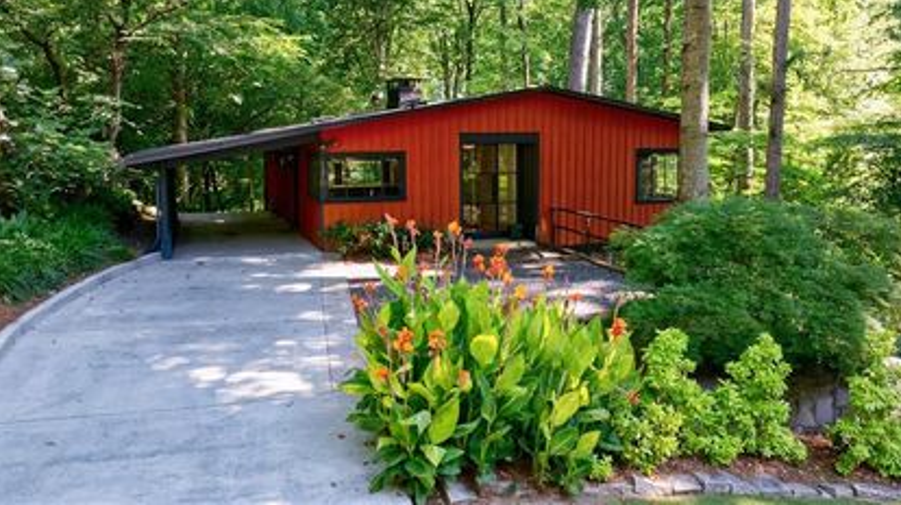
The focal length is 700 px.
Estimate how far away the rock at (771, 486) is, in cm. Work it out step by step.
Endpoints: (751, 478), (791, 494)
True size ≈ 26.0 cm
Apparent size = √((791 − 751)² + (494 − 478)²) = 43 px
Distance = focal length × true size / apparent size = 700 × 26.0 / 43 = 423.3 cm
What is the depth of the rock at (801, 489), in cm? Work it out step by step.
Endpoints: (785, 488), (819, 490)
True size ≈ 21.0 cm
Apparent size = √((819 − 785)² + (490 − 488)²) = 34 px
Distance = focal length × true size / apparent size = 700 × 21.0 / 34 = 432.4 cm
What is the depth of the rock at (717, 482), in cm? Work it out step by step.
Endpoints: (694, 477), (737, 478)
True size ≈ 25.4 cm
Apparent size = √((737 − 694)² + (478 − 477)²) = 43 px
Distance = focal length × true size / apparent size = 700 × 25.4 / 43 = 413.5 cm
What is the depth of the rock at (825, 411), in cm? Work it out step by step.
Endpoints: (825, 395), (825, 426)
True size ≈ 22.7 cm
Apparent size = 426 − 395 = 31 px
Distance = focal length × true size / apparent size = 700 × 22.7 / 31 = 512.6 cm
